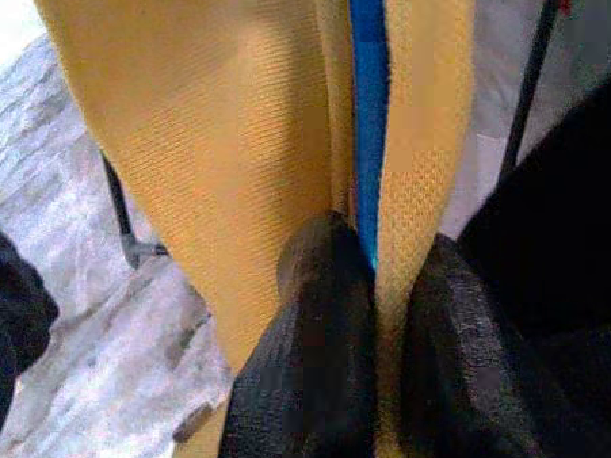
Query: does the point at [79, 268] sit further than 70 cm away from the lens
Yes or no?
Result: yes
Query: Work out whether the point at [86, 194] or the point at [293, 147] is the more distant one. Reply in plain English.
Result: My answer is the point at [86, 194].
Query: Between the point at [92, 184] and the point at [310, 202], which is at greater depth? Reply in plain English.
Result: That's the point at [92, 184].
